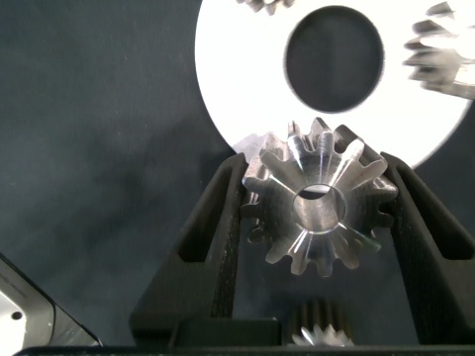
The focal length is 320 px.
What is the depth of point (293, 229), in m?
0.103
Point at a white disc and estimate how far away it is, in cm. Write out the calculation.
Location: (406, 119)
Endpoints: (199, 83), (420, 83)
Size in pixels = 420 − 199 = 221 px
Actual size ≈ 11.1 cm
Distance from the camera = focal length × actual size ÷ size in pixels = 320 × 11.1 ÷ 221 = 16.1 cm
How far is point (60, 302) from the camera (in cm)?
22.2
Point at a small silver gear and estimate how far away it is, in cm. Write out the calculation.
Location: (313, 169)
Endpoints: (250, 167), (371, 231)
Size in pixels = √((371 − 250)² + (231 − 167)²) = 137 px
Actual size ≈ 4.4 cm
Distance from the camera = focal length × actual size ÷ size in pixels = 320 × 4.4 ÷ 137 = 10.3 cm
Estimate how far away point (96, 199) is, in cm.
19.3
